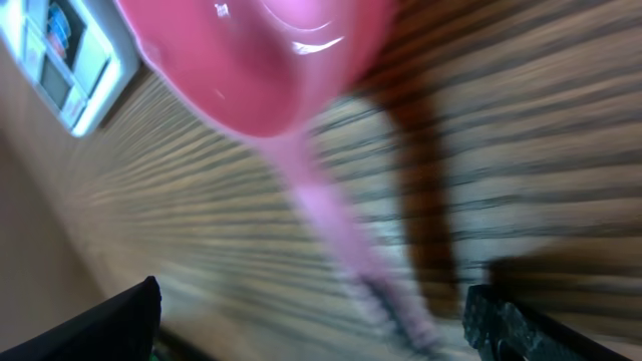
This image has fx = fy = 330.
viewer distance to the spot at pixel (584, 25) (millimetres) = 59
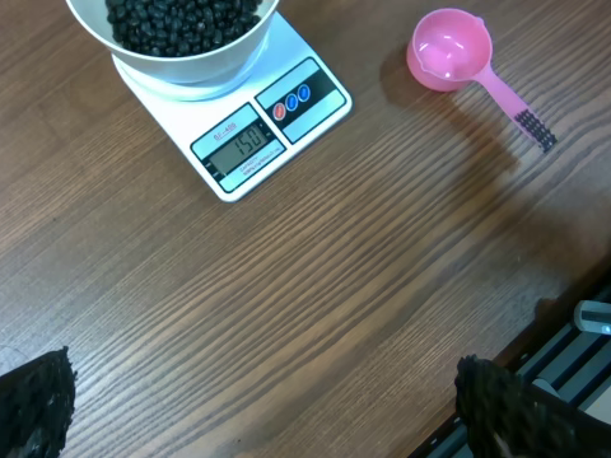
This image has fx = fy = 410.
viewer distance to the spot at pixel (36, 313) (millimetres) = 335
